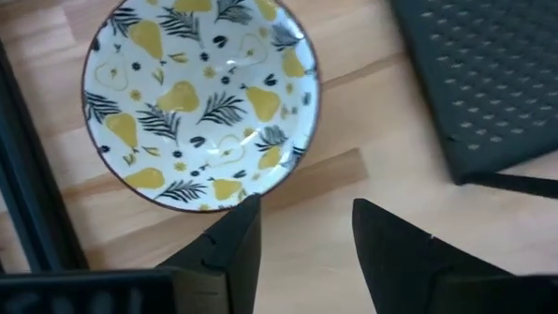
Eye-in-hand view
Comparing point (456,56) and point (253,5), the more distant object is point (456,56).
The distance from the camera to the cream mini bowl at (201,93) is 0.195 meters.
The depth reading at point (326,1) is 0.205 meters.
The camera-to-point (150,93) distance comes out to 0.184 meters.
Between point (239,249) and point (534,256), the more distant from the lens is point (534,256).
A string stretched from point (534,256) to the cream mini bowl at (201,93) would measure 0.251 meters.
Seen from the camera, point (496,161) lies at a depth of 0.201 meters.
